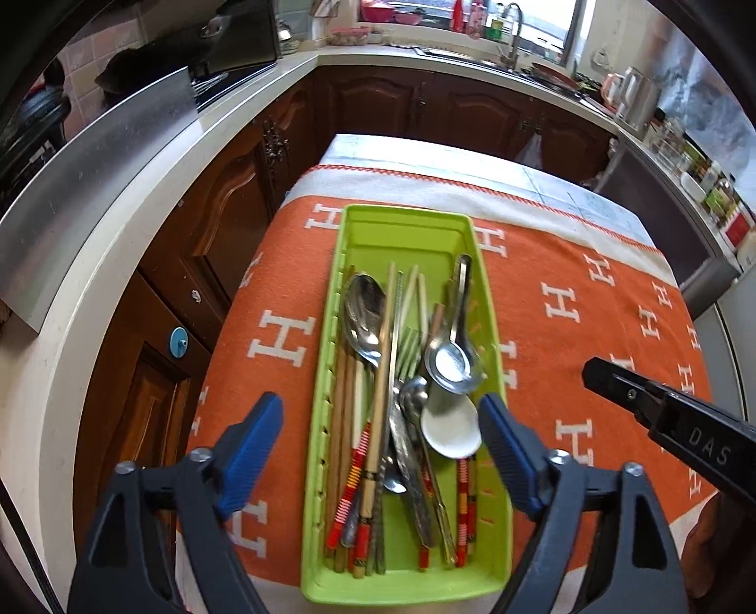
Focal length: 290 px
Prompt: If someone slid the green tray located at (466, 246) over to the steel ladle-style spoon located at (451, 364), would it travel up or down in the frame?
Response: Down

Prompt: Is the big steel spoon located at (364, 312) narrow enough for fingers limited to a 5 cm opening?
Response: Yes

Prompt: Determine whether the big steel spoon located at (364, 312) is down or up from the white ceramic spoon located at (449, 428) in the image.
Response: Up

